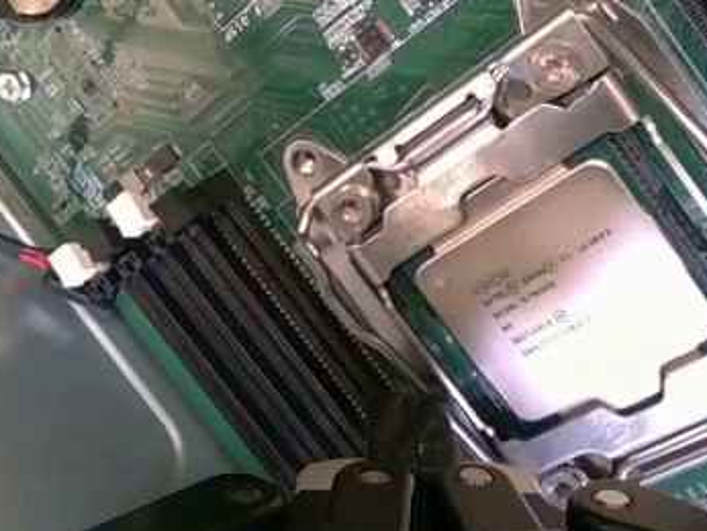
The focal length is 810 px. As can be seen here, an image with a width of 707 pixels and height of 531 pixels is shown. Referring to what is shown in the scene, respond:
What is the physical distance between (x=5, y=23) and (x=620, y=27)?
0.129 metres

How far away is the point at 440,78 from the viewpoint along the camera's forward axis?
0.482 feet

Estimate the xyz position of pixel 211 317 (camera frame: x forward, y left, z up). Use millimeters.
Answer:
(178, 31, -11)

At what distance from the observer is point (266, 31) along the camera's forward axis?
0.154m

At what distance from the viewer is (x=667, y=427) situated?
0.498 feet

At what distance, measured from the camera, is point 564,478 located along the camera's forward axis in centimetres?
16.2

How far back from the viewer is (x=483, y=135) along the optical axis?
0.142 metres

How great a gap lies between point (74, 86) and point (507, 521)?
12.8 cm

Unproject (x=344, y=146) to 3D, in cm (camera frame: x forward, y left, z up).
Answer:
(15.8, 0.2, 2.4)

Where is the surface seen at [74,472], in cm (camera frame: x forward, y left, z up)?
(16.5, 5.7, -4.2)

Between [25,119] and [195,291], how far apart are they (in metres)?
0.056

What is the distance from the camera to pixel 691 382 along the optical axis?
0.146 metres

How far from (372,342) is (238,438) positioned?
0.045m

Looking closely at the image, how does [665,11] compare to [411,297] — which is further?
[411,297]

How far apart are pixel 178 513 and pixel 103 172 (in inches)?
3.91

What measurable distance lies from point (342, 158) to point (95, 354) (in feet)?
0.245

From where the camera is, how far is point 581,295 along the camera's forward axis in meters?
0.145

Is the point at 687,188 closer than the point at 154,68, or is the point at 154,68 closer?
the point at 687,188

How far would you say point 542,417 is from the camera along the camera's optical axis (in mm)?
158

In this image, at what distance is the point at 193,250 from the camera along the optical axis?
17.2cm

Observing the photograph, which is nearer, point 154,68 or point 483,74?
point 483,74
